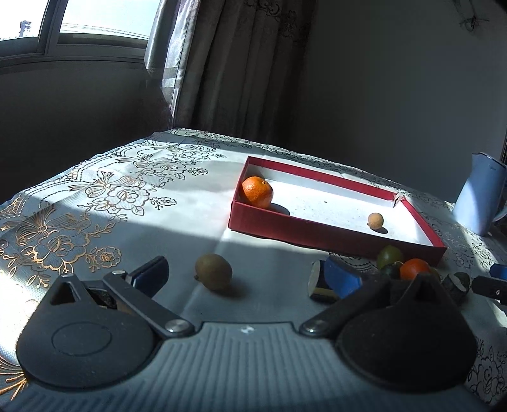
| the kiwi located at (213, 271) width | 2.9 centimetres |
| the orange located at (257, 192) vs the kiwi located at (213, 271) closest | the kiwi |
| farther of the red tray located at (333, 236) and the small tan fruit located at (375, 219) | the small tan fruit |
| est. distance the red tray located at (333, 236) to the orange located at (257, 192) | 10.3 centimetres |
